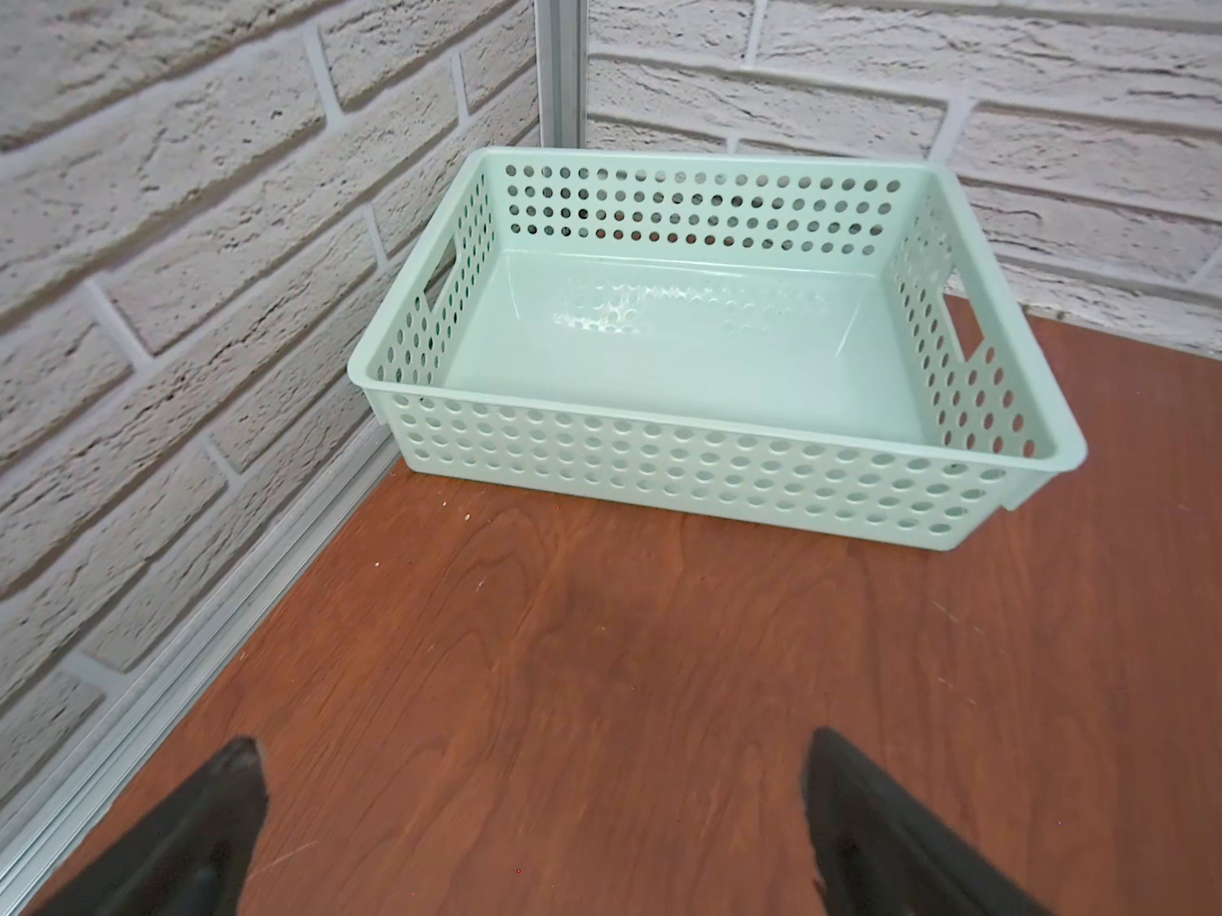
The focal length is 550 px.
[request] What would you say the width of the mint-green basket is (cm)?
[reply] It measures about 33.9 centimetres.
[request] From the camera, how far is the mint-green basket (cm)?
[reply] Depth: 41.0 centimetres.
